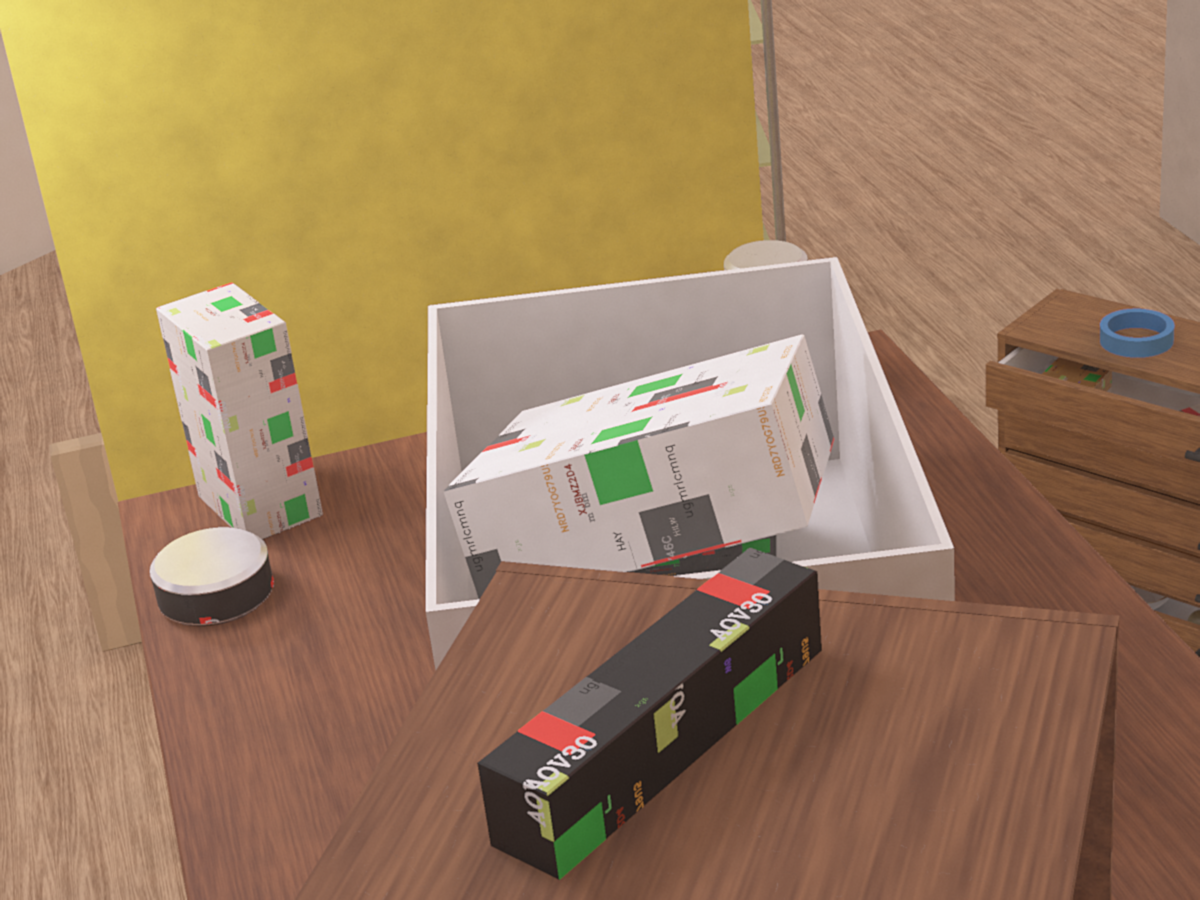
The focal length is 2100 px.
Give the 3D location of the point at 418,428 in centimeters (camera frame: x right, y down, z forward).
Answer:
(-18.1, -2.1, 209.7)

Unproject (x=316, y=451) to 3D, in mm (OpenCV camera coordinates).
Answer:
(-281, 1, 2077)

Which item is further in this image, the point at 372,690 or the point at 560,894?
the point at 372,690

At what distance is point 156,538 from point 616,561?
506mm

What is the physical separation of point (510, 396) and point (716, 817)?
0.730m

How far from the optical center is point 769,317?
1.547 meters

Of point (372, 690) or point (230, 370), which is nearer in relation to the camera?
point (372, 690)

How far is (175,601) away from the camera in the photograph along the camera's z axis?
4.894 feet

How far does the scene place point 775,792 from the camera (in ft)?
2.888

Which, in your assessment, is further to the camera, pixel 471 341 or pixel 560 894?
pixel 471 341

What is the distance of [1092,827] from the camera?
1.019 m

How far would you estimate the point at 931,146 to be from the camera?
4.518m

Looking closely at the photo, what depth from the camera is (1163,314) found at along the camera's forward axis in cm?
279.3

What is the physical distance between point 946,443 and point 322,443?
707mm

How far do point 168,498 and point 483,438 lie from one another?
27.3cm

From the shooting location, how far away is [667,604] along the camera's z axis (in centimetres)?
100.9

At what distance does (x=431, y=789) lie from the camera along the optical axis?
905 millimetres

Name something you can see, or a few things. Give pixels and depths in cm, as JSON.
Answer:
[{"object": "can", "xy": [212, 576], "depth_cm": 149.3}]
